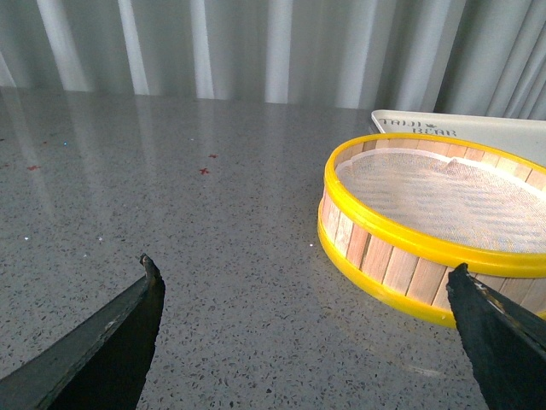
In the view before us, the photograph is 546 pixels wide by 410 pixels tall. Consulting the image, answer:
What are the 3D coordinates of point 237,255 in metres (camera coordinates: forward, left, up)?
(0.293, 0.030, -0.039)

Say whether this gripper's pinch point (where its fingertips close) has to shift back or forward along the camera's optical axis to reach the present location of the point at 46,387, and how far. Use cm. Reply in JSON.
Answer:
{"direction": "back", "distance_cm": 4.3}

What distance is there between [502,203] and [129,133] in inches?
20.02

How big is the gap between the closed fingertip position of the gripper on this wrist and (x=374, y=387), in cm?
13.6

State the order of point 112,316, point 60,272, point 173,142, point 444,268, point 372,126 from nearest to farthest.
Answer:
point 112,316 → point 444,268 → point 60,272 → point 173,142 → point 372,126

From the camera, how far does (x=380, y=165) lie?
38.3 centimetres

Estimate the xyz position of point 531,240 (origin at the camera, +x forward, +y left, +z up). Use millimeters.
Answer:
(284, -218, -25)

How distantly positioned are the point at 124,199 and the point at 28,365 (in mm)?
323

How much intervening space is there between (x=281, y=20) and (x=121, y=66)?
1.137 feet

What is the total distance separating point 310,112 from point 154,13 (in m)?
0.352

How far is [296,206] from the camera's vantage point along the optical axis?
1.210ft

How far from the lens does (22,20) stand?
667 millimetres

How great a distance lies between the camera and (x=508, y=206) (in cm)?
33.1

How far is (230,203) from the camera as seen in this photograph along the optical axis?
1.205ft

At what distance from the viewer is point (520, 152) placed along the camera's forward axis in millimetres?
572

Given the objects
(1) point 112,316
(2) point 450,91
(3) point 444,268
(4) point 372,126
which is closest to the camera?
(1) point 112,316

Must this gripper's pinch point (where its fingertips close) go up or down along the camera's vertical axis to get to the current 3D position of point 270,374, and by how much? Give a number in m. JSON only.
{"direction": "down", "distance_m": 0.076}

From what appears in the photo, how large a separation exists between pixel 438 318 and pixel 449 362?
0.031 meters

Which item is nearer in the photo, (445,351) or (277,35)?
(445,351)

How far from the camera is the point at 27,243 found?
29.4 cm

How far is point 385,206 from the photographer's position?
0.321 metres

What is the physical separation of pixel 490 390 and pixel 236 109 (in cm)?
65.6

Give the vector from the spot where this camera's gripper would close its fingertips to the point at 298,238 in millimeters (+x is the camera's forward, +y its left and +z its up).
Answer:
(218, -15, -5)

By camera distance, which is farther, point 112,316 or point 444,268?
point 444,268

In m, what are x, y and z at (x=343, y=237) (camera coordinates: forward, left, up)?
(0.270, -0.056, -0.021)

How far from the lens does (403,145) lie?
38.9 cm
